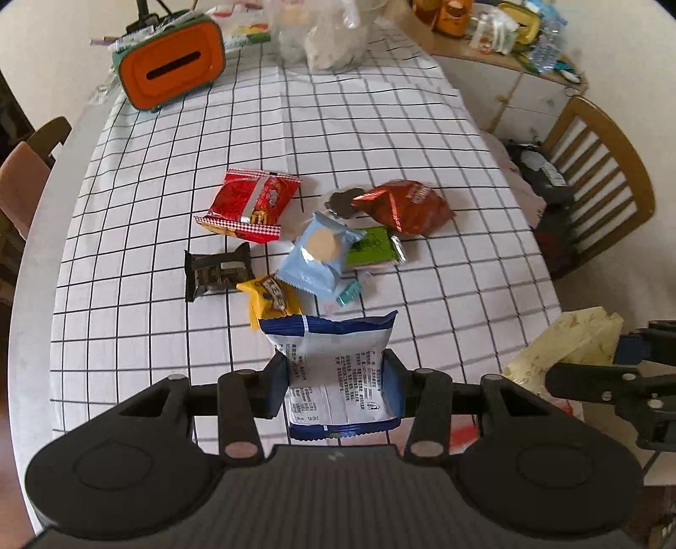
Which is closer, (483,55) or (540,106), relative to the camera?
(483,55)

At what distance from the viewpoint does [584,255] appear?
30.60 inches

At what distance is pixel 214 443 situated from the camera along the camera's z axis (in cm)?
27.0

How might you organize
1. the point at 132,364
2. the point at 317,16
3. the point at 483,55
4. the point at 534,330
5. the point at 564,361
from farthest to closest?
1. the point at 483,55
2. the point at 317,16
3. the point at 534,330
4. the point at 132,364
5. the point at 564,361

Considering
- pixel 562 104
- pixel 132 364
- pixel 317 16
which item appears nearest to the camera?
pixel 132 364

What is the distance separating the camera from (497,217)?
1.306ft

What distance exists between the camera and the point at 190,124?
43.6cm

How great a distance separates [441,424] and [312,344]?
0.080 metres

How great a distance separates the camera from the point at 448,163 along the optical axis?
43.0 cm

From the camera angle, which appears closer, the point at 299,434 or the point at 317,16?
the point at 299,434

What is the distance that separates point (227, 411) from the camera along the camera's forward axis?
7.6 cm

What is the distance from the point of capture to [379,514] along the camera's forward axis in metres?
0.042

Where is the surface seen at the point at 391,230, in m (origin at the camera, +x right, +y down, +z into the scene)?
(0.063, -0.058, 0.356)

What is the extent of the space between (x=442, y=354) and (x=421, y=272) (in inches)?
3.86

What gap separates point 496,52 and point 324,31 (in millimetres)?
523

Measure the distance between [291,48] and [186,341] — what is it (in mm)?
527

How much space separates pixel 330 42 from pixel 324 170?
27.6 cm

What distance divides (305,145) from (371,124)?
116mm

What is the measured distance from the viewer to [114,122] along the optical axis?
42.5 cm

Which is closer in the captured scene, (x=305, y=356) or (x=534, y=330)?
(x=305, y=356)

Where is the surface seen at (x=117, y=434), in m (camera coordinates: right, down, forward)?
(-0.052, 0.036, 0.055)

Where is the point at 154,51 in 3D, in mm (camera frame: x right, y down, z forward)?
(-292, -371, 346)

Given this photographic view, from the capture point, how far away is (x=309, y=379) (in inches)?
5.48
